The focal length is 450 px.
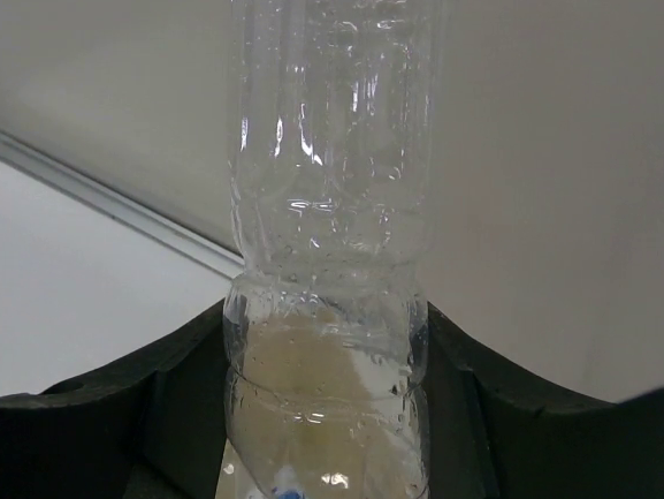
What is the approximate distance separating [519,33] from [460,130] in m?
0.091

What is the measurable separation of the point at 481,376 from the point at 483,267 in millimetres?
430

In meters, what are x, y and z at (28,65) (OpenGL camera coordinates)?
(-0.421, 0.255, -0.629)

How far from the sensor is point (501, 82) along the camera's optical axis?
1.127 ft

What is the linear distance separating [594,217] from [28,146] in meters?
0.863

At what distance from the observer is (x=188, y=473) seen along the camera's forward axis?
3.69 inches

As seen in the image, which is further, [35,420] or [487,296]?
[487,296]

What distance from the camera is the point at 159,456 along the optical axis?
0.080 meters

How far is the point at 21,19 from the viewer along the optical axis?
0.563 metres

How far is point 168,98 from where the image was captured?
53.9cm

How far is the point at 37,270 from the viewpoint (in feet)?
2.107

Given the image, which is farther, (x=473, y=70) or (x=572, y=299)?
(x=572, y=299)

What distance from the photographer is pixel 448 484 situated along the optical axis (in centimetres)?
9.2

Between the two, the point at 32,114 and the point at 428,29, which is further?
the point at 32,114

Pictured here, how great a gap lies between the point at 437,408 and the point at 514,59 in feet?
1.012

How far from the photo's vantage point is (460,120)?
1.249 ft

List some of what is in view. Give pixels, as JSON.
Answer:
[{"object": "clear bottle", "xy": [328, 205]}]

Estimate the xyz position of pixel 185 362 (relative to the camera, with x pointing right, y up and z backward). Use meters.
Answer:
(-0.029, -0.023, -0.092)
